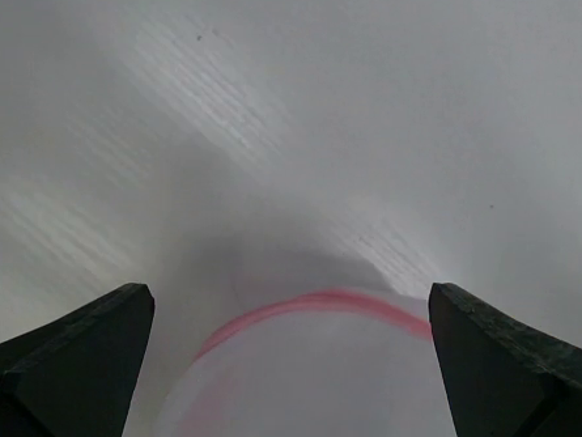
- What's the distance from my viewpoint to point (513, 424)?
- About 8.9 cm.
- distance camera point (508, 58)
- About 26.7 cm.
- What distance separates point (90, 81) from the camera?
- About 23.8 cm.
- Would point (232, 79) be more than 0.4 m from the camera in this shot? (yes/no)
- No.
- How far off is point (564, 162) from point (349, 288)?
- About 13.9 cm.
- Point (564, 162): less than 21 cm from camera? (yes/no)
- No.
